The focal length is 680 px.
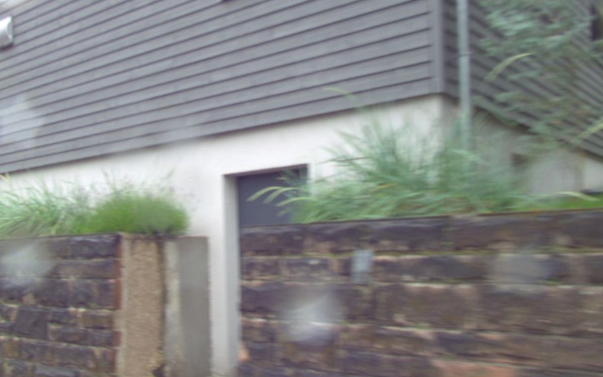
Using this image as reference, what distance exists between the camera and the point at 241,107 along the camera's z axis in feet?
22.0

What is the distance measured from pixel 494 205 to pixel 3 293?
4.67m

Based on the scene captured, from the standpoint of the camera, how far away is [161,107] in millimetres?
7236

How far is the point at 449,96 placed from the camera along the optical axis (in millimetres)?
5693

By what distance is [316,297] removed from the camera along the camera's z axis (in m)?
4.59

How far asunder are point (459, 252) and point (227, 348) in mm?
3225

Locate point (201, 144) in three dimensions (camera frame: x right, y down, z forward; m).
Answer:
(-1.03, -0.45, 7.03)

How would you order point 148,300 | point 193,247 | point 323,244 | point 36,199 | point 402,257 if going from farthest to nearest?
point 36,199 → point 193,247 → point 148,300 → point 323,244 → point 402,257

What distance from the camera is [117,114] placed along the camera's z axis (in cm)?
769

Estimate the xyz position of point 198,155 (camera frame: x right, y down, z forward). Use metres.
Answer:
(-1.07, -0.33, 7.04)

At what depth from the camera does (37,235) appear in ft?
22.4

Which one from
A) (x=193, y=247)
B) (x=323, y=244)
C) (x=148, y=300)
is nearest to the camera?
(x=323, y=244)

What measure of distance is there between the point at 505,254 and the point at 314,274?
123 centimetres

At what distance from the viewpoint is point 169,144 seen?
726 centimetres

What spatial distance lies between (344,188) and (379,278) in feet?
3.24

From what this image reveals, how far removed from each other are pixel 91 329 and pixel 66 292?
0.48 metres

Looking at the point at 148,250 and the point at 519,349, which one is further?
the point at 148,250

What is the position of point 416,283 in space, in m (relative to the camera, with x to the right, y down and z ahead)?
(0.69, 0.57, 4.31)

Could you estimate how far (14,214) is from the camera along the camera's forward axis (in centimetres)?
737

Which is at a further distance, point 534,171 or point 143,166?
point 143,166

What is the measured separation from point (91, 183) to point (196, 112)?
1807mm

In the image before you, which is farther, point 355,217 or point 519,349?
point 355,217

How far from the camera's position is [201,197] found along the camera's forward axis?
6960 mm
